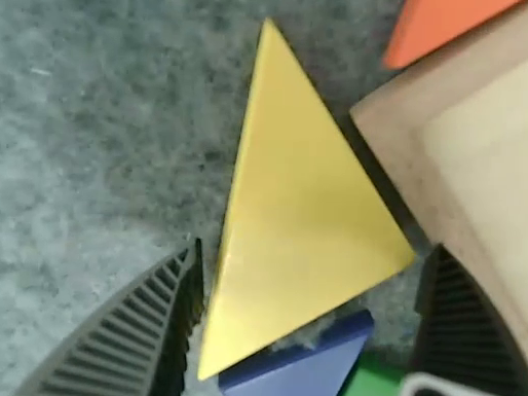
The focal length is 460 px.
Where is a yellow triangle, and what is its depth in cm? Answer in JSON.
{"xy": [313, 238], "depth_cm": 11.9}
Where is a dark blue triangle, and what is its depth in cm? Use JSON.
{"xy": [281, 392], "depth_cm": 14.1}
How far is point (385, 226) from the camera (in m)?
0.119
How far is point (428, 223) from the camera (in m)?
0.120
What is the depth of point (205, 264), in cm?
13.2
